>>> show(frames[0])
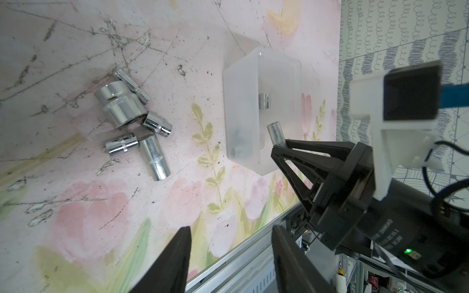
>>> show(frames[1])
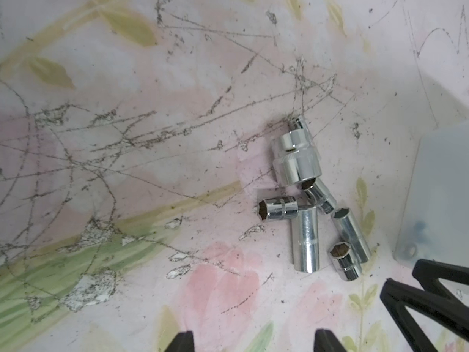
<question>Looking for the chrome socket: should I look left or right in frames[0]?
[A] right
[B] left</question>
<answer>B</answer>
